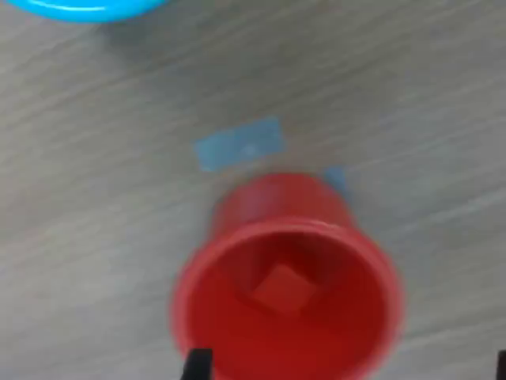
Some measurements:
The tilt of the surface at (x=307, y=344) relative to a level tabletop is 89 deg.
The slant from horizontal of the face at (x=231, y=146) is 0 deg.
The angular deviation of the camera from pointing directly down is 24 deg.
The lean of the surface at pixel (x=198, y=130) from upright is 90 deg.
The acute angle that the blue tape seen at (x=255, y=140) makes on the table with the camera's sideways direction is 18 deg.
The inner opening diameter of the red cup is 83 mm.
